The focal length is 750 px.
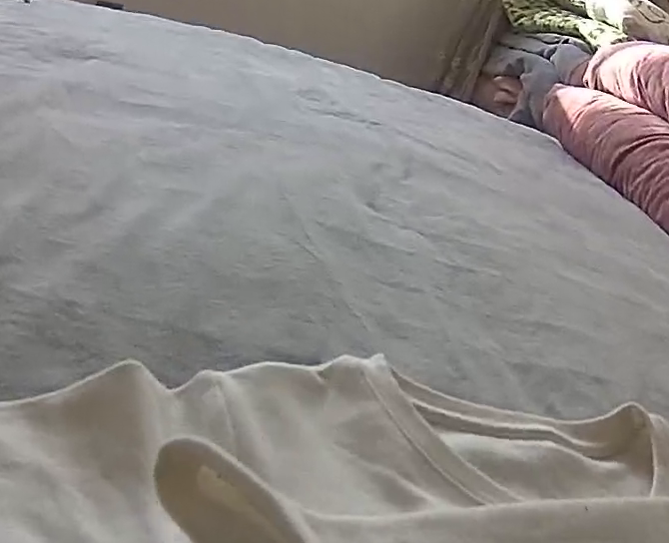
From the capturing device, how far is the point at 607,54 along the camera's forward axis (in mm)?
1323

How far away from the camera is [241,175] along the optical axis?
52.3 cm

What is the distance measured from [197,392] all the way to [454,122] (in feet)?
3.211

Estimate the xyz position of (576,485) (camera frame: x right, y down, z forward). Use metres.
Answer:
(0.101, 0.085, 0.289)

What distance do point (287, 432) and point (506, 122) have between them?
1262 millimetres

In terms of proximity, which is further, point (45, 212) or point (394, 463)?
point (45, 212)

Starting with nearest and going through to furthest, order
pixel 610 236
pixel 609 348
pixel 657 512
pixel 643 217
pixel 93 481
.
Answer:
1. pixel 93 481
2. pixel 657 512
3. pixel 609 348
4. pixel 610 236
5. pixel 643 217

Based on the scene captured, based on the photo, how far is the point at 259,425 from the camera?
0.805 ft

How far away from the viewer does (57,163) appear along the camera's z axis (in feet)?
1.441

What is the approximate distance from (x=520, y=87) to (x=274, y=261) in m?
1.717

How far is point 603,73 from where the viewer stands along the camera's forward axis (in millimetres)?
1302

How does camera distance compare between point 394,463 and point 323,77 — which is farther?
point 323,77

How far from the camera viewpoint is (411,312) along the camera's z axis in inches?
16.02

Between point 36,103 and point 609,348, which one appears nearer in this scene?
point 609,348

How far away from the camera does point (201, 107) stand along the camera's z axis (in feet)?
2.275

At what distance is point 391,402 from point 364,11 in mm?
2244

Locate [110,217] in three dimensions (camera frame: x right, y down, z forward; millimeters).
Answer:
(-117, -32, 385)

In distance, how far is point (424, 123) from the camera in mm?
1031

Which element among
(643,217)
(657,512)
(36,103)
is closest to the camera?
(657,512)

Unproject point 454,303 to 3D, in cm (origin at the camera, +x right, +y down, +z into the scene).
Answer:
(7.1, 1.8, 44.2)

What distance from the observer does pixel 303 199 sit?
20.28 inches

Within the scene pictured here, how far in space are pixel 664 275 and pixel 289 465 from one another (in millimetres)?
629

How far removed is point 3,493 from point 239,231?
25.3 centimetres
